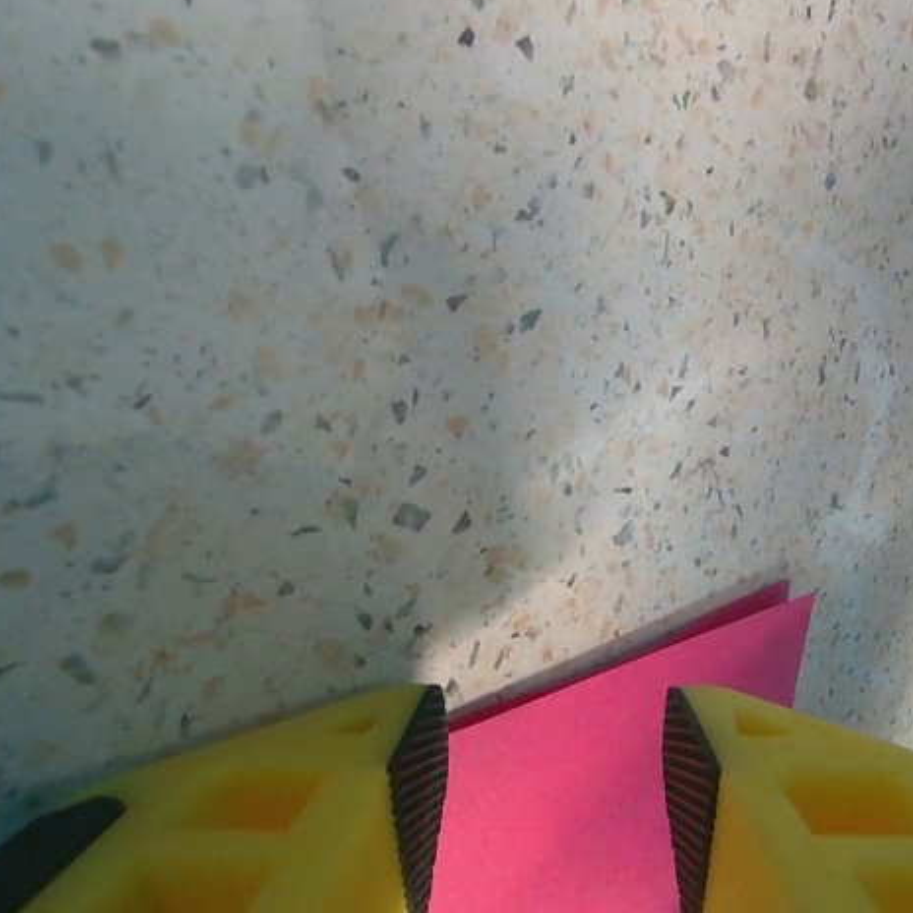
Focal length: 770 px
Lining up the fingers on the pink paper at (553, 819) means moving them 0.0 centimetres to the right and 3.5 centimetres down.
The estimated depth of the pink paper at (553, 819) from the camera is 11.9 centimetres.
